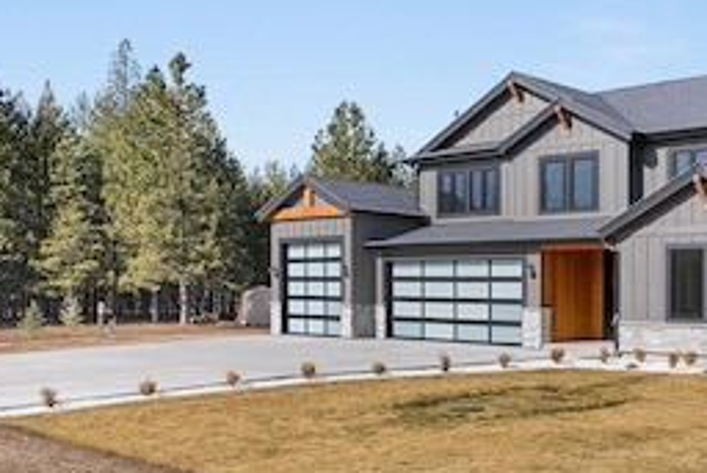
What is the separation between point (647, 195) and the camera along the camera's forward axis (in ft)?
82.1

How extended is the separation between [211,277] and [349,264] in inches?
744

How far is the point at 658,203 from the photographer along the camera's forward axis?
2246 cm

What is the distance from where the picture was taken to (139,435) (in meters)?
13.6

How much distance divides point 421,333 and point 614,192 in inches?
351

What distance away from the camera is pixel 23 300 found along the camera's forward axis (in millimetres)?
56810

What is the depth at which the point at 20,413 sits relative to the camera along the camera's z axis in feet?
53.4

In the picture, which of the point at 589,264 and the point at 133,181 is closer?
the point at 589,264

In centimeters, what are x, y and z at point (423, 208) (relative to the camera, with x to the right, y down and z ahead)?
(286, -105, 3465)

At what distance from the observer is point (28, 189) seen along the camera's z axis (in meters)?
53.9

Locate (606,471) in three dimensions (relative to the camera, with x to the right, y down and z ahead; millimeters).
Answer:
(2931, 2751, 9859)

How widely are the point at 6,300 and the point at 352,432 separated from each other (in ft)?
155

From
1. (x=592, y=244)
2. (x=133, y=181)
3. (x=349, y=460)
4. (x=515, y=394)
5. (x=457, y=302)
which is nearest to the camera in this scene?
(x=349, y=460)

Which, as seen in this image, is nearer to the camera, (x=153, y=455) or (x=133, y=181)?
(x=153, y=455)

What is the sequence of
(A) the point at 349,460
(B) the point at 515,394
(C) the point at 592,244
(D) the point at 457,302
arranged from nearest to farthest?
(A) the point at 349,460 → (B) the point at 515,394 → (C) the point at 592,244 → (D) the point at 457,302

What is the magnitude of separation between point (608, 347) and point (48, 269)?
3476 centimetres

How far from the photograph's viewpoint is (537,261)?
27506mm

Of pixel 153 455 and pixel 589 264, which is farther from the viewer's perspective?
pixel 589 264

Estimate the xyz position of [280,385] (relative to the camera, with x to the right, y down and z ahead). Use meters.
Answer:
(-1.40, 3.16, 19.34)

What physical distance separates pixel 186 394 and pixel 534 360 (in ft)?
32.1

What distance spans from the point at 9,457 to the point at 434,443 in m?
5.31

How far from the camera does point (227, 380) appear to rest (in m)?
19.5

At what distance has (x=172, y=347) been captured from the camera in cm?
3200
